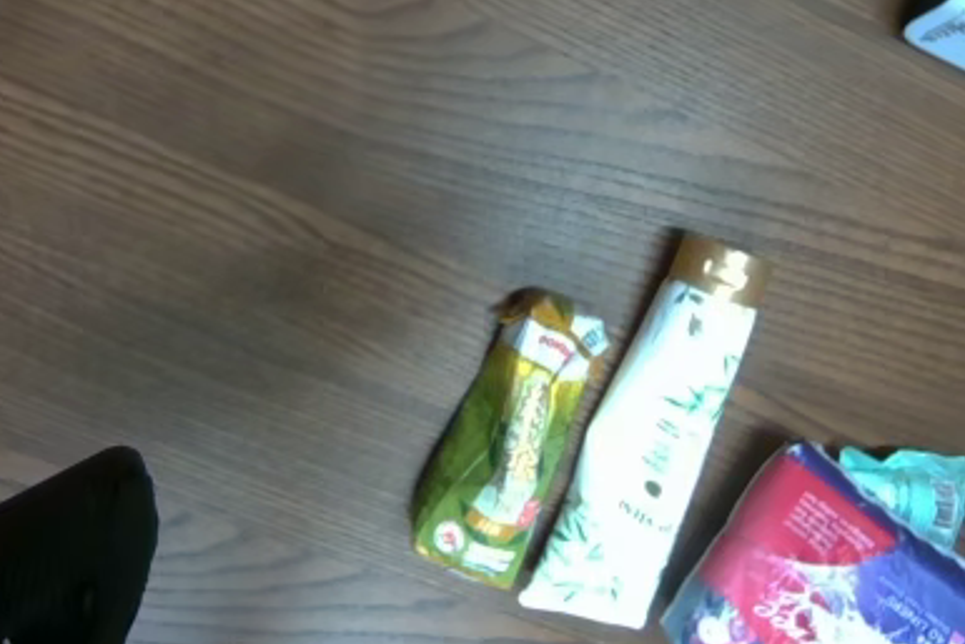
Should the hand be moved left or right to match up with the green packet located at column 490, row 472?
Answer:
Left
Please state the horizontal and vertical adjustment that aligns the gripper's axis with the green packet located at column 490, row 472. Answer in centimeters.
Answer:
Left 3.7 centimeters, down 20.9 centimeters
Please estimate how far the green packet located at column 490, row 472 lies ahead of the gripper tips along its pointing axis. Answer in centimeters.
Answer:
21.9 centimeters
